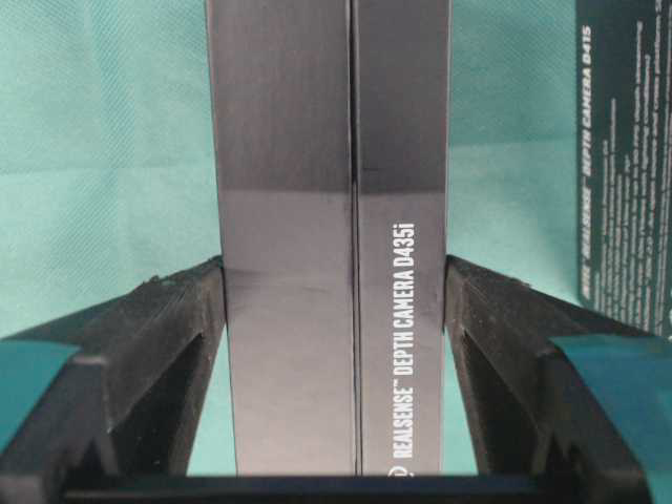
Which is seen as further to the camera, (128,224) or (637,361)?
(128,224)

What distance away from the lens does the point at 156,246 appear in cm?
25.9

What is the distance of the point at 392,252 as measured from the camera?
0.500 ft

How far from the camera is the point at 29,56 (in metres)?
0.23

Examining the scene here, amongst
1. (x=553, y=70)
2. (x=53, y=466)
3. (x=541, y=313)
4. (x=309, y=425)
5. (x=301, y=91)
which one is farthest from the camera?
(x=553, y=70)

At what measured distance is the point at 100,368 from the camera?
0.10 metres

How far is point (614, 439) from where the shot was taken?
89 mm

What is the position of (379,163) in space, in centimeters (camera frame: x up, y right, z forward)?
(1.8, 1.2, 14.7)

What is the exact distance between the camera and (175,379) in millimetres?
135

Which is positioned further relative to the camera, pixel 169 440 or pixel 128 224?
pixel 128 224

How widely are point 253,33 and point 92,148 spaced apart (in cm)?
12.5

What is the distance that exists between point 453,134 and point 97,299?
0.15 metres

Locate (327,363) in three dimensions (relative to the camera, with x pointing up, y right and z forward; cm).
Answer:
(-2.8, 0.0, 16.0)

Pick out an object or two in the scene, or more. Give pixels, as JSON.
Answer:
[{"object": "loose box", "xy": [626, 158]}]

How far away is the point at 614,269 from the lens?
0.24 meters

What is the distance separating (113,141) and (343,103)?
128mm

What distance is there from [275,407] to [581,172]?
0.516 ft

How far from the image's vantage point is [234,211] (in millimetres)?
150
